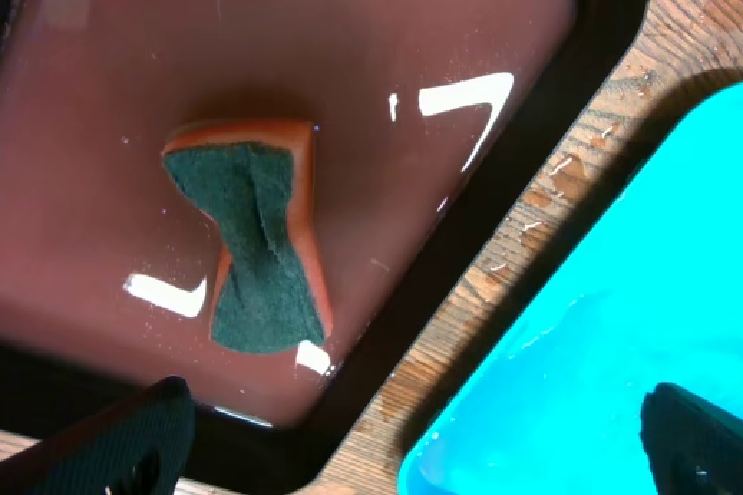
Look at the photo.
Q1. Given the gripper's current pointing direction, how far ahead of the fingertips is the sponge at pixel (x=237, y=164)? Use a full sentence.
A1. The along-axis distance from the fingertips to the sponge at pixel (x=237, y=164) works out to 8.5 cm.

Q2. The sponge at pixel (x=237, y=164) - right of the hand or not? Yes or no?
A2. No.

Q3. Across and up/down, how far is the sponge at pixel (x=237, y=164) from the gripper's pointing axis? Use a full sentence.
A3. To line the gripper up with the sponge at pixel (x=237, y=164) in its own frame, it should move 6.2 cm to the left and 2.4 cm up.

